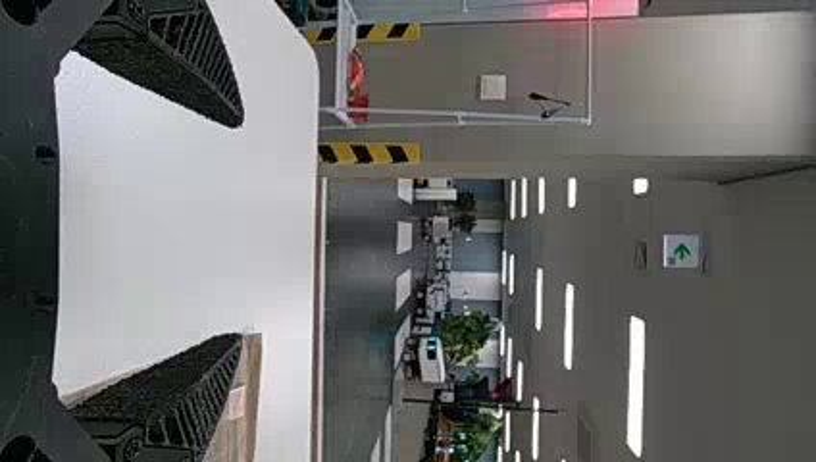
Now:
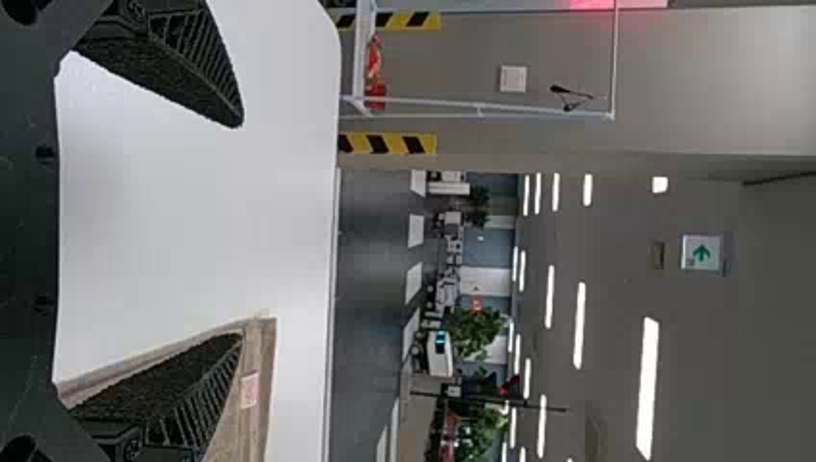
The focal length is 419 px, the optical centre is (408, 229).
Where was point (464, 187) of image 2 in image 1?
[451, 193]
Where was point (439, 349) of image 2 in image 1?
[431, 355]
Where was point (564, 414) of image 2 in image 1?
[557, 416]
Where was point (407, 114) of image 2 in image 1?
[390, 124]
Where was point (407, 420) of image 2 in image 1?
[400, 428]
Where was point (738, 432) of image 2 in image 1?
[723, 425]
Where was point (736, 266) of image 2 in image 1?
[715, 263]
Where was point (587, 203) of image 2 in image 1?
[572, 205]
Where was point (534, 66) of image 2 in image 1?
[512, 74]
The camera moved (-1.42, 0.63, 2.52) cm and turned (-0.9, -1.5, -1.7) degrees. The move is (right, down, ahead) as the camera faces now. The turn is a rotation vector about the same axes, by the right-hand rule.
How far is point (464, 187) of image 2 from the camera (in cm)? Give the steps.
In image 1: (451, 193)
Lens distortion: small
Corrected for the turn = (451, 193) rotated by (0.9, 1.5, 1.7) degrees = (463, 188)
Disparity in x = 463 - 464 = -1 px, too small to triangulate
Depth by eye ≈ 943.6 cm
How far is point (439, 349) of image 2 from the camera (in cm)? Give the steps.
In image 1: (431, 355)
Lens distortion: small
Corrected for the turn = (431, 355) rotated by (0.9, 1.5, 1.7) degrees = (438, 349)
Disparity in x = 438 - 439 = -1 px, too small to triangulate
Depth by eye ≈ 751.6 cm
